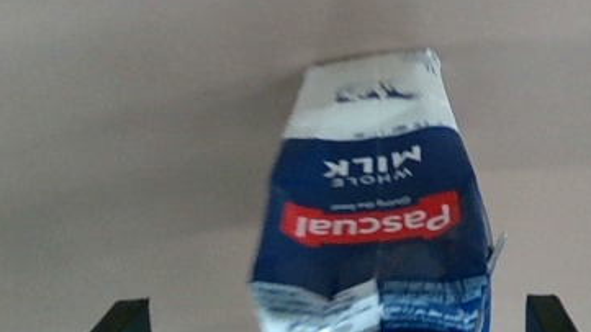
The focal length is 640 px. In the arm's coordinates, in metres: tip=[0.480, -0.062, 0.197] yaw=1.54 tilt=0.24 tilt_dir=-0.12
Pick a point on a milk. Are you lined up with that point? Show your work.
Milk: at (374, 239)
Spot straight below the gripper: (338, 306)
Offset right in the picture ≈ 0.009 m
Offset up in the picture ≈ 0.011 m
Picture right, in the arm's axes = (cos(yaw), sin(yaw)) = (cos(1.54), sin(1.54)) = (0.031, 1.000)
Picture up, in the arm's axes = (-sin(yaw), cos(yaw)) = (-1.000, 0.031)
Move = offset right × picture right + offset up × picture up = 0.009 × (0.031, 1.000) + 0.011 × (-1.000, 0.031) = (-0.011, 0.009) m
Target = tip + move = (0.480, -0.062) + (-0.011, 0.009) = (0.469, -0.053) m
Distance to move = √((-0.011)² + 0.009²) = 0.014 m
Lined up (within 0.02 m)? 0.014 < 0.02, so yes
